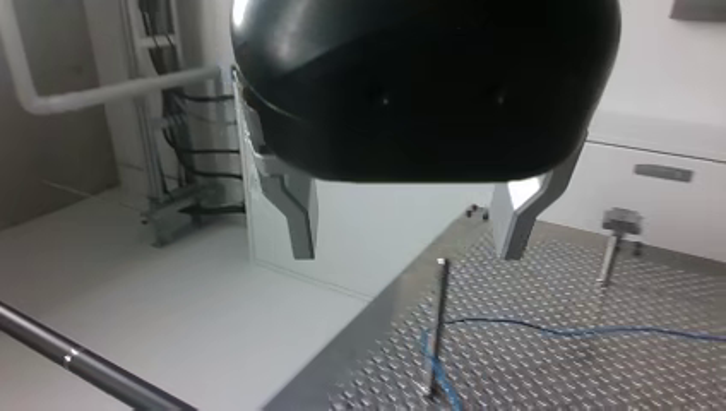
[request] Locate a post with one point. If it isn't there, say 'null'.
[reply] 440,324
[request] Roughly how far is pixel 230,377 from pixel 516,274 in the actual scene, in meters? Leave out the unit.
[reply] 1.02
